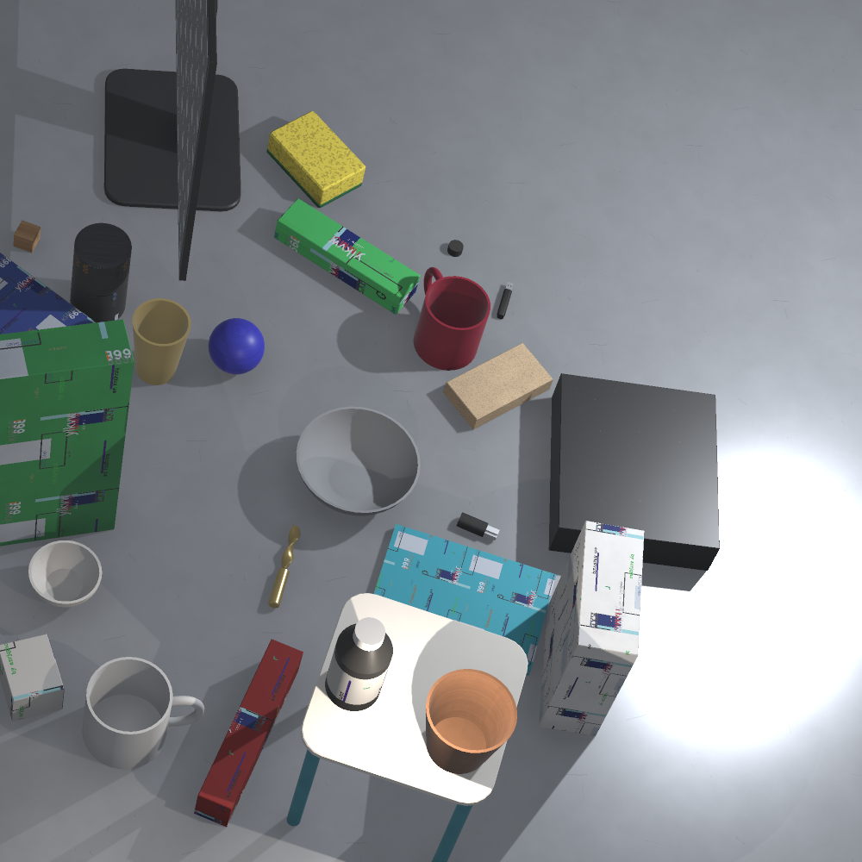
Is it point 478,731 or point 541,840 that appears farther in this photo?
point 541,840

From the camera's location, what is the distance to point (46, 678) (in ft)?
8.134

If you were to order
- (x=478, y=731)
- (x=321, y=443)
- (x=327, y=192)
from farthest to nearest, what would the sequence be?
1. (x=327, y=192)
2. (x=321, y=443)
3. (x=478, y=731)

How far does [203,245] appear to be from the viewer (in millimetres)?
2889

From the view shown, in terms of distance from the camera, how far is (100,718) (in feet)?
8.253

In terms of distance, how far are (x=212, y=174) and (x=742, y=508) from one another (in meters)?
0.780

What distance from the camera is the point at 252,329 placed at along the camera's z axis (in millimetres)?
2755

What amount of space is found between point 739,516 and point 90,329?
85.7 cm

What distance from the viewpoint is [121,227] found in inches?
113.46

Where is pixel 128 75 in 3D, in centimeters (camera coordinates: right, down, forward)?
(-38.9, -45.6, 300.4)

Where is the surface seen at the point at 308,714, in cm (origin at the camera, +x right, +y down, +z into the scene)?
(-12.3, 28.3, 233.7)

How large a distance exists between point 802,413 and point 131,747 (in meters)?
0.966

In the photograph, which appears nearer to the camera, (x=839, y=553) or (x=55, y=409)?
(x=55, y=409)

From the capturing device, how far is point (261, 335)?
276.7 cm

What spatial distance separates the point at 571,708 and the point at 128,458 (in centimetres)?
58.9

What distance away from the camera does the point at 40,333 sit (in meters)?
2.372

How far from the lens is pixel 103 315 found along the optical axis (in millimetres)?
2775
